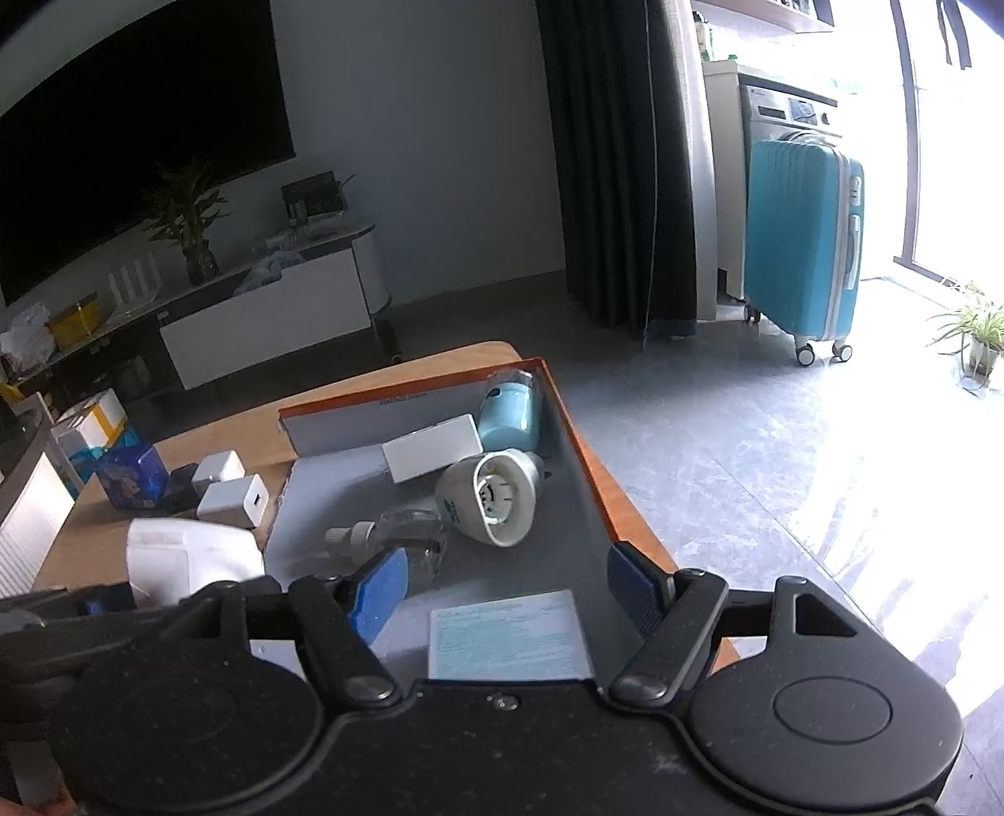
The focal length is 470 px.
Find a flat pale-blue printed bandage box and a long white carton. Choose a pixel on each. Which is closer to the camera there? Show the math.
Flat pale-blue printed bandage box: at (509, 634), depth ≈ 18.0 cm
Long white carton: at (433, 449), depth ≈ 27.1 cm
Compare the depths: 18.0 < 27.1
Answer: flat pale-blue printed bandage box
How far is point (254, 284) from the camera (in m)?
1.074
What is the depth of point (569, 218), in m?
1.467
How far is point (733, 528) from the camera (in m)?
0.734
